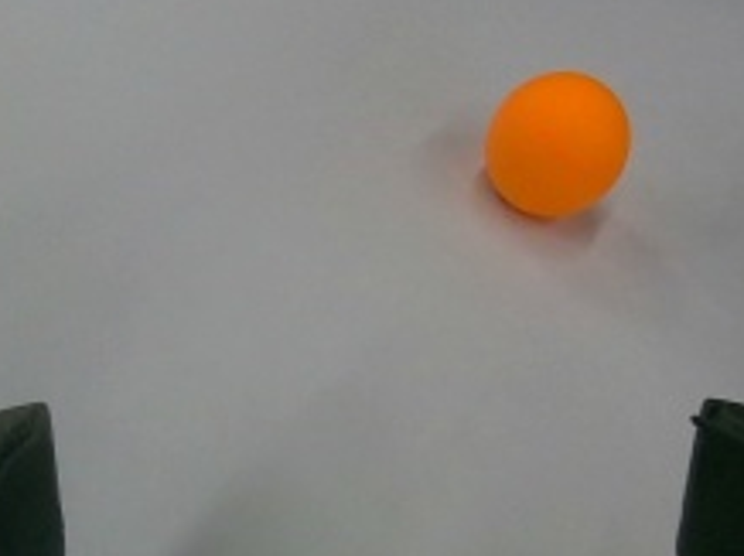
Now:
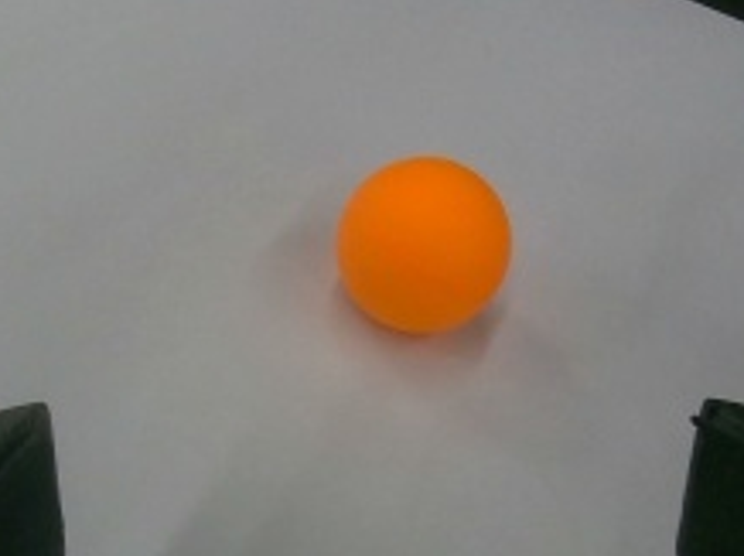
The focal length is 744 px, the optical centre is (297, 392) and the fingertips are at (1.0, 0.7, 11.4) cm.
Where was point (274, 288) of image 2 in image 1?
[426, 174]
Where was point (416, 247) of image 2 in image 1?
[559, 136]
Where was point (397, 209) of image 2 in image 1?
[541, 111]
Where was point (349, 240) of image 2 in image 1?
[497, 135]
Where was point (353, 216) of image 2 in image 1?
[502, 116]
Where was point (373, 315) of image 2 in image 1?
[509, 199]
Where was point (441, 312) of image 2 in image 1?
[571, 194]
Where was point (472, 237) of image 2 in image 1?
[605, 132]
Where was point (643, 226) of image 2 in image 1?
[727, 166]
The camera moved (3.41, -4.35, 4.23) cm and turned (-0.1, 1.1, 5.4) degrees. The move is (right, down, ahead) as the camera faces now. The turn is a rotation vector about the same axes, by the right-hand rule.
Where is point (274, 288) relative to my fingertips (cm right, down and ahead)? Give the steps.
Match in image 1: (426, 174)
Lens distortion: small
With the camera's turn undone = (426, 174) rotated by (0.1, -1.1, -5.4) degrees = (390, 163)
Shift in y = 163 − 288 = -125 px
Pixels from centre = 163 − 392 = -229 px
Depth = (focal length × move down − pixels from centre × move ahead) / shift = (744 × (-4.35) − (-229) × 4.23) / (-125) = (-3236.4 − (-968.67)) / (-125) = -2267.73 / (-125) = 18.1 cm
Right of the camera = (x − centre x) × depth / focal length = (274 − 297) × 18.1 / 744 = -0.6 cm
Down from the camera = (y − centre y) × depth / focal length = (288 − 392) × 18.1 / 744 = -2.5 cm
From the fingertips = (right, down, depth) − fingertips = (-0.6, -2.5, 18.1) − (1.0, 0.7, 11.4) = (-1.6, -3.2, 6.7) cm
Between the fingers? no
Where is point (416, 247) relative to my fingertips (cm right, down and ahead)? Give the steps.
Match in image 1: (559, 136)
Lens distortion: small
With the camera's turn undone = (559, 136) rotated by (0.1, -1.1, -5.4) degrees = (518, 113)
Shift in y = 113 − 247 = -134 px
Pixels from centre = 113 − 392 = -279 px
Depth = (focal length × move down − pixels from centre × move ahead) / shift = (744 × (-4.35) − (-279) × 4.23) / (-134) = (-3236.4 − (-1180.17)) / (-134) = -2056.23 / (-134) = 15.3 cm
Right of the camera = (x − centre x) × depth / focal length = (416 − 297) × 15.3 / 744 = 2.4 cm
Down from the camera = (y − centre y) × depth / focal length = (247 − 392) × 15.3 / 744 = -3.0 cm
From the fingertips = (right, down, depth) − fingertips = (2.4, -3.0, 15.3) − (1.0, 0.7, 11.4) = (1.4, -3.7, 3.9) cm
Between the fingers? no
